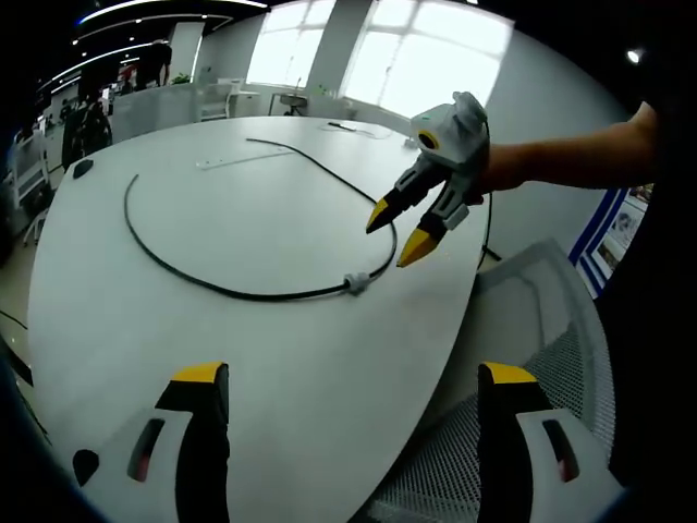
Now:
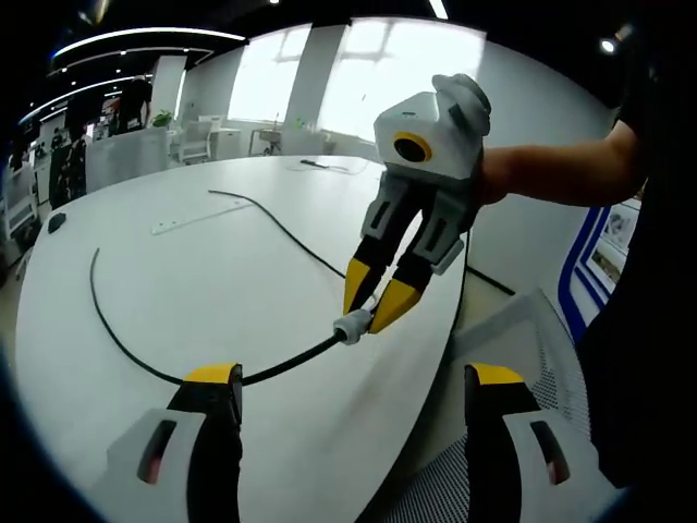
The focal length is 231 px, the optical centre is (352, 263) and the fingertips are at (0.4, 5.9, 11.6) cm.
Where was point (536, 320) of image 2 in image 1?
[553, 263]
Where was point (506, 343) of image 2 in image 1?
[528, 278]
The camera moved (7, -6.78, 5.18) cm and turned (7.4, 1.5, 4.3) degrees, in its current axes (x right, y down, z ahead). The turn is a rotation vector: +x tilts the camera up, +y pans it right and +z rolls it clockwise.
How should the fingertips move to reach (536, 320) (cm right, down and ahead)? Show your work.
Match in image 1: (553, 263)
Lens distortion: too large to triangulate
Estimated depth ≈ 22.4 cm
Right of the camera ≈ 24.0 cm
Down from the camera ≈ 7.5 cm
From the fingertips = (right, down, depth) − fingertips = (24.0, 7.5, 22.4) − (0.4, 5.9, 11.6) = (23.6, 1.6, 10.8) cm
Would the fingertips close on that exact spot? no
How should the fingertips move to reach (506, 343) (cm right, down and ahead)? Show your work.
Match in image 1: (528, 278)
Lens distortion: too large to triangulate
Estimated depth ≈ 25.4 cm
Right of the camera ≈ 21.4 cm
Down from the camera ≈ 11.1 cm
From the fingertips = (right, down, depth) − fingertips = (21.4, 11.1, 25.4) − (0.4, 5.9, 11.6) = (21.0, 5.2, 13.8) cm
Would the fingertips close on that exact spot? no
